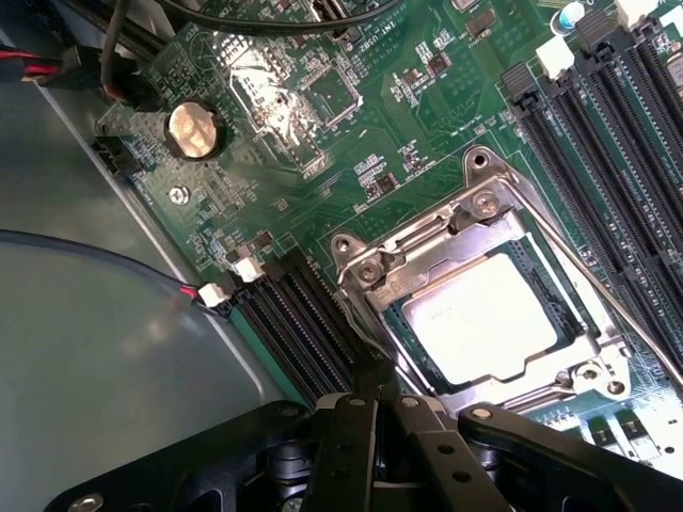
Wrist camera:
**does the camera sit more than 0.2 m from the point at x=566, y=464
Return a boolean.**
false

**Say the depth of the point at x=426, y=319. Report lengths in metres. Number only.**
0.15

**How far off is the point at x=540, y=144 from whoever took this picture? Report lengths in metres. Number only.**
0.13

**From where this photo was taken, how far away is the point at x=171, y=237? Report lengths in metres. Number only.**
0.18

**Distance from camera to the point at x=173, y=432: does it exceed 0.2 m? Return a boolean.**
false

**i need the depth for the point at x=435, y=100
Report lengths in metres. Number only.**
0.13

